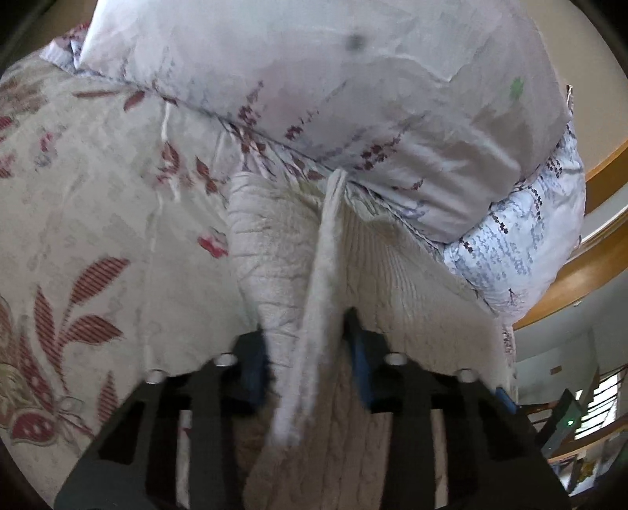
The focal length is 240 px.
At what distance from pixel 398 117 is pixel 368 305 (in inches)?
5.18

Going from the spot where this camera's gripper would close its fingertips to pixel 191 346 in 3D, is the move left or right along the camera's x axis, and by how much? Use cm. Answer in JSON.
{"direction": "left", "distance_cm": 5.4}

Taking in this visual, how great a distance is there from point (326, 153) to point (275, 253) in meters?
0.104

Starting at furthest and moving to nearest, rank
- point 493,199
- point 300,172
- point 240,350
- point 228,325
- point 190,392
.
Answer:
point 493,199 → point 300,172 → point 228,325 → point 240,350 → point 190,392

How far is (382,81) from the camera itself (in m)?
0.117

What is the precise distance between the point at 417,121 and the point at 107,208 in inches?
7.92

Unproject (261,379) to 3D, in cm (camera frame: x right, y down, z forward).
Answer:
(-1.8, 4.3, 7.6)

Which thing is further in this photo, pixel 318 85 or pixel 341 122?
pixel 341 122

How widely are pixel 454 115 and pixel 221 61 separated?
0.543ft

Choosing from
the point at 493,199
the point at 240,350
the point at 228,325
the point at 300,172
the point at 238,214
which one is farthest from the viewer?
the point at 493,199

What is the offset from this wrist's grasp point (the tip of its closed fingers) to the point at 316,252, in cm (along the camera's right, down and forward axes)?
(0.3, -3.7, 0.2)

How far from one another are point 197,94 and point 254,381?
6.99 inches

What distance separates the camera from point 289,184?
0.172m

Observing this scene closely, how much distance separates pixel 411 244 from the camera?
0.255m

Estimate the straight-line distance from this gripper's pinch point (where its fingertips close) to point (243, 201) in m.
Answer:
0.078

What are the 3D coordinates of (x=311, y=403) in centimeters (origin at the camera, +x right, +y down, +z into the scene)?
(0.0, 6.0, 8.5)

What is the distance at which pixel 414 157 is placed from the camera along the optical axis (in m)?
0.173

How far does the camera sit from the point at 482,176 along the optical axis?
0.645ft

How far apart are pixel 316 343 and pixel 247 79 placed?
0.156 m

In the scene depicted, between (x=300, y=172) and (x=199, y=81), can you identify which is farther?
(x=300, y=172)

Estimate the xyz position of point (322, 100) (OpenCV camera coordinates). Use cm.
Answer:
(0.7, -10.0, 13.2)

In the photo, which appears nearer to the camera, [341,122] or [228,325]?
[228,325]

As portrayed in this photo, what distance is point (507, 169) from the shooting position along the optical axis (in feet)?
0.647

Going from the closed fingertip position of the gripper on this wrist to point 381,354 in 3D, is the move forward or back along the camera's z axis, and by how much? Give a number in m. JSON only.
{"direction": "back", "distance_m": 0.049}

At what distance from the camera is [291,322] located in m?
0.105

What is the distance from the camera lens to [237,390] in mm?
67

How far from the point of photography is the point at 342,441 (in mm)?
91
